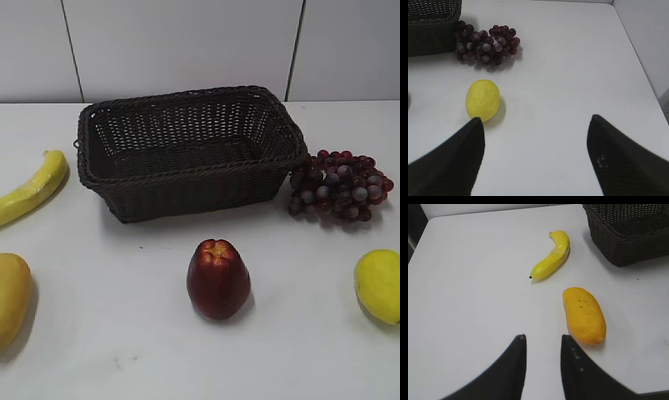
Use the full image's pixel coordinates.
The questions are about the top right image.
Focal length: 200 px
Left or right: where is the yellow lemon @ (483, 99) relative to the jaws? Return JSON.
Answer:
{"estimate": "left"}
